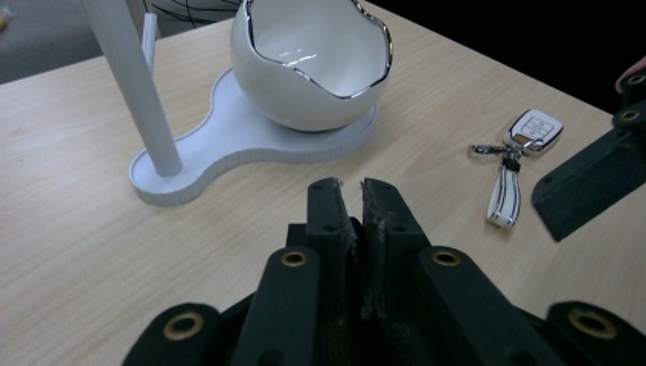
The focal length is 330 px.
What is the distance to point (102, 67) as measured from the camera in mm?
364

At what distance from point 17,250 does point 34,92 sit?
0.625ft

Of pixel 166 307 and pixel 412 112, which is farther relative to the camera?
pixel 412 112

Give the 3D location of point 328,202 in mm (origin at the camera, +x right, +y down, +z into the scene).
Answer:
(1, 5, 89)

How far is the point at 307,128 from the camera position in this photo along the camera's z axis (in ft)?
0.920

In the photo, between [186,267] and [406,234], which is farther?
[186,267]

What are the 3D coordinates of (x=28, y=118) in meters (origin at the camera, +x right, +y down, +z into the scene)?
(-0.269, -0.059, 0.300)

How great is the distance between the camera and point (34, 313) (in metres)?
0.194

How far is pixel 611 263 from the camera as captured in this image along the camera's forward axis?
25.7 centimetres

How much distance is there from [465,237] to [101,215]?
0.907ft

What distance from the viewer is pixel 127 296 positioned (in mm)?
206

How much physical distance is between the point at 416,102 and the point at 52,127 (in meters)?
0.360

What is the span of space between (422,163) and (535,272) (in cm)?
12.5

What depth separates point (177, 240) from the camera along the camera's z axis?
234 mm

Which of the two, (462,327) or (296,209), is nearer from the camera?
(462,327)

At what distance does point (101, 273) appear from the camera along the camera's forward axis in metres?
0.214

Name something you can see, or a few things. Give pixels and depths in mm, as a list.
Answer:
- car key [534, 130]: 333 mm

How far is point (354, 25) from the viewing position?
301 mm
